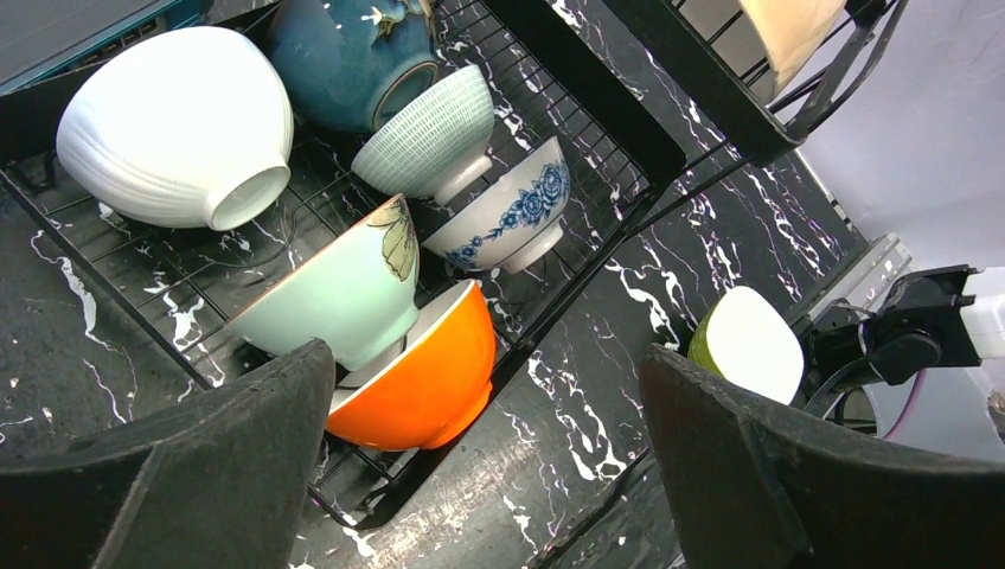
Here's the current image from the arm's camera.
What's the depth of the dark blue glazed bowl near [350, 46] in this frame? Answer in a sentence. Answer: Looking through the camera, the dark blue glazed bowl near [350, 46] is about 11.8 inches away.
From the image, estimate how long the white bowl near [504, 230] really is. Answer in a sentence. Answer: A ruler laid along the white bowl near [504, 230] would read about 3.6 inches.
Farther one, the white bowl near [504, 230] or the pale ribbed bowl near [175, 125]? Answer in a sentence. Answer: In this photo, of the white bowl near [504, 230] and the pale ribbed bowl near [175, 125], the more distant one is the white bowl.
